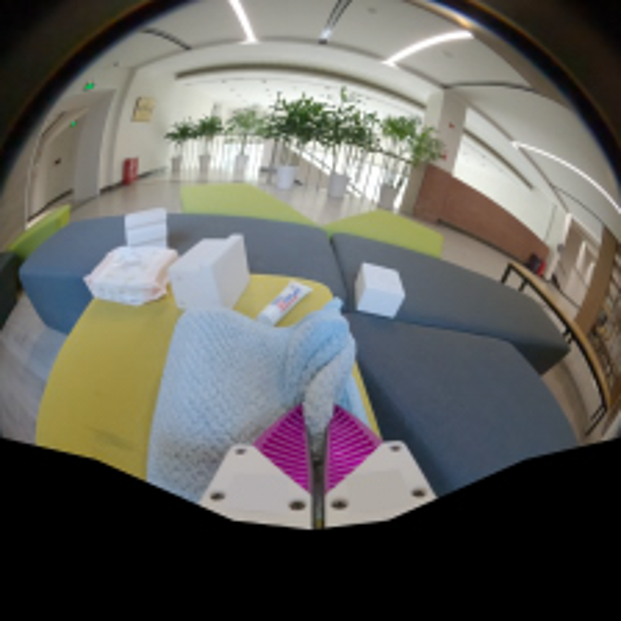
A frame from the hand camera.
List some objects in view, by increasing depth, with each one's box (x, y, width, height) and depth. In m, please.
white box: [169, 236, 81, 74], 0.260 m
white wet wipes pack: [83, 247, 94, 58], 0.278 m
toothpaste tube: [258, 280, 52, 44], 0.349 m
white box: [125, 208, 41, 39], 0.412 m
white box: [355, 263, 50, 56], 0.435 m
green potted plant: [263, 94, 64, 95], 2.963 m
green potted plant: [319, 89, 61, 111], 3.143 m
red fire extinguisher: [122, 158, 17, 28], 3.260 m
green potted plant: [380, 116, 64, 95], 3.317 m
green potted plant: [164, 119, 30, 53], 4.244 m
green potted plant: [194, 116, 31, 56], 4.369 m
green potted plant: [225, 108, 38, 67], 4.566 m

